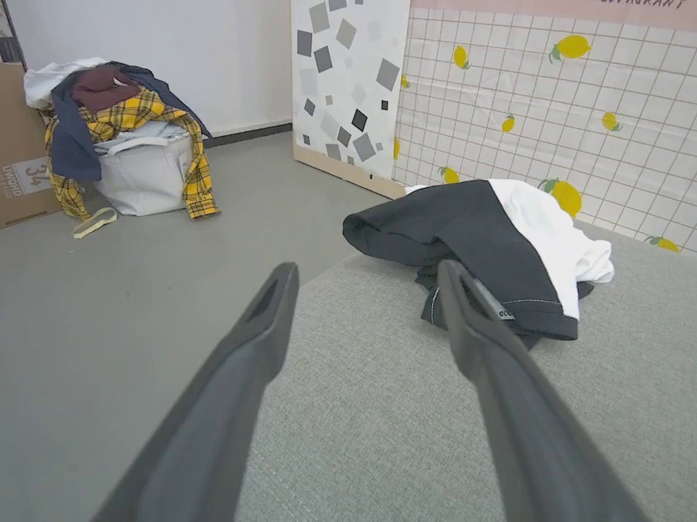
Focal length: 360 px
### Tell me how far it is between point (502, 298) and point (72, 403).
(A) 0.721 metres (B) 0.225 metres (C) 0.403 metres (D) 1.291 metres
(A)

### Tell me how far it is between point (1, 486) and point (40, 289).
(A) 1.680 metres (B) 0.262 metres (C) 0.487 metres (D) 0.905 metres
(C)

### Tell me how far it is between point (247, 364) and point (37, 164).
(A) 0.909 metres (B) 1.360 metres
(B)

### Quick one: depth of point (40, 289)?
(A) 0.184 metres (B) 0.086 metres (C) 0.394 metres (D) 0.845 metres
(D)

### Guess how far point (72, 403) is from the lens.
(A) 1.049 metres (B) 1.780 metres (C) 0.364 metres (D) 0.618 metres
(D)

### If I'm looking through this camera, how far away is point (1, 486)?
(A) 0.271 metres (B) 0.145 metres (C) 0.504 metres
(C)

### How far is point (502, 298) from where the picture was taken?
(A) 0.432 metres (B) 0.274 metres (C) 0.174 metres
(B)

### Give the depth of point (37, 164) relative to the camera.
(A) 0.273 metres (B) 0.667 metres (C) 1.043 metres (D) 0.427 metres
(C)

